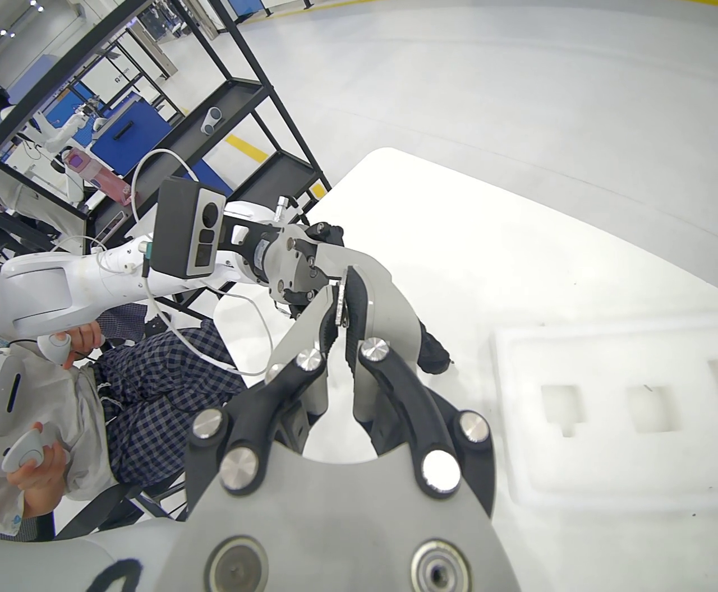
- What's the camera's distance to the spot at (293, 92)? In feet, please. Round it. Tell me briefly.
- 9 ft from the camera.
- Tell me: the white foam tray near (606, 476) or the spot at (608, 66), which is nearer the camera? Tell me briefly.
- Should be the white foam tray near (606, 476).
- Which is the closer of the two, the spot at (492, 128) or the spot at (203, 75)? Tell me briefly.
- the spot at (492, 128)
